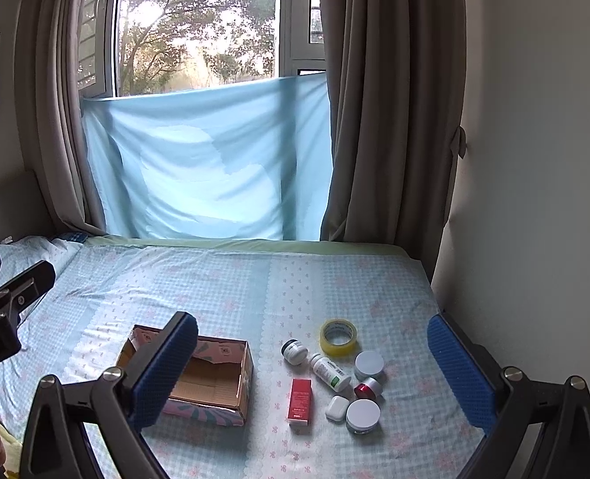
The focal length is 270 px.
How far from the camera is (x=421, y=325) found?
68.7 centimetres

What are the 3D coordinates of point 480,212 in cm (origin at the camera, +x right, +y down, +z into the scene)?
(59.3, -8.5, 72.1)

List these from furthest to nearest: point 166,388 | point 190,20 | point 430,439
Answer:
point 190,20 → point 430,439 → point 166,388

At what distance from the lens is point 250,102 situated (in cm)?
100.4

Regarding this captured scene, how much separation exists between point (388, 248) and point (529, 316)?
2.015 ft

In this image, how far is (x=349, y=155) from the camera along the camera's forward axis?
0.878 meters

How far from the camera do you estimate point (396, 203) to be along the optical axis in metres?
0.984

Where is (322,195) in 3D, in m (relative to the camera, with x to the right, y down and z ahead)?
(0.122, -0.196, 1.202)

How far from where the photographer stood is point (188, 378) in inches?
22.74

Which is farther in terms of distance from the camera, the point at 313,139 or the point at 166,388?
the point at 313,139

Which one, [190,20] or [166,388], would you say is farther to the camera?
[190,20]

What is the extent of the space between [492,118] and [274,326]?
2.947 feet

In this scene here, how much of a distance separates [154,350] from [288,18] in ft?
3.843

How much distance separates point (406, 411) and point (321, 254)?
2.046 feet

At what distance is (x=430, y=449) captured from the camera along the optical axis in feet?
1.272

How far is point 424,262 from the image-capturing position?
3.390 feet

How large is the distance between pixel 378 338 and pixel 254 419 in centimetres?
37.9

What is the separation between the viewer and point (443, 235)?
3.190 feet

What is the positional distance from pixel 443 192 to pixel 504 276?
398 millimetres

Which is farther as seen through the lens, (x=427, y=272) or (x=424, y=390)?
(x=427, y=272)

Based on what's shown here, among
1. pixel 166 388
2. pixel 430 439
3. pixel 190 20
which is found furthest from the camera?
pixel 190 20

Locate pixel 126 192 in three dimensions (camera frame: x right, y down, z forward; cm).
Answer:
(-91.4, -25.2, 125.0)

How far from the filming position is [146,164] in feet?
3.804
